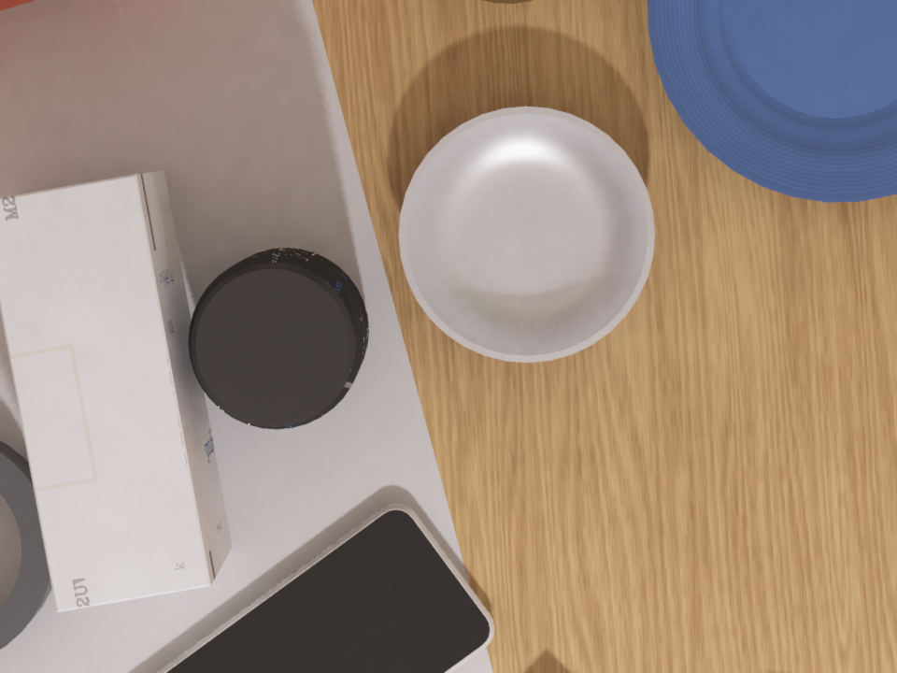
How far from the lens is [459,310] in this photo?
46.98 inches

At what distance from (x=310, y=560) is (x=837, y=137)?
0.292 meters

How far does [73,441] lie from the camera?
3.621 ft

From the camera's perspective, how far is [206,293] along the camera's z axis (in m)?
1.128

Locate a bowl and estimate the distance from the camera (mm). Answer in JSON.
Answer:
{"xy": [526, 234], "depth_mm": 1199}

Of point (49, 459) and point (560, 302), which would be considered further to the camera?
point (560, 302)

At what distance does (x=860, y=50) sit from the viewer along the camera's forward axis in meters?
1.193

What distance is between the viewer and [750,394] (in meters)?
1.208

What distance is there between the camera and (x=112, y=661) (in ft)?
3.993

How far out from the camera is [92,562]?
1.107m

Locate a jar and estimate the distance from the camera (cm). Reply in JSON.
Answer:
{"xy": [278, 338], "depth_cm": 111.1}

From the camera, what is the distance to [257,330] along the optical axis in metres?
1.111

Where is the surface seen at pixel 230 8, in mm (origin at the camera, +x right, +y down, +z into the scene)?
(-94, -141, 1196)

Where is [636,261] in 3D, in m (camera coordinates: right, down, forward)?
(0.080, -0.032, 1.186)

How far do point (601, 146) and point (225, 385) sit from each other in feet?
0.645

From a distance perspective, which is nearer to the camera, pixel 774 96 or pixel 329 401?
pixel 329 401

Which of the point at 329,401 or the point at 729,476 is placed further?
the point at 729,476

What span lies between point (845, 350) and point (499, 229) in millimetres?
159

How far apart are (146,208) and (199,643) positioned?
0.689ft
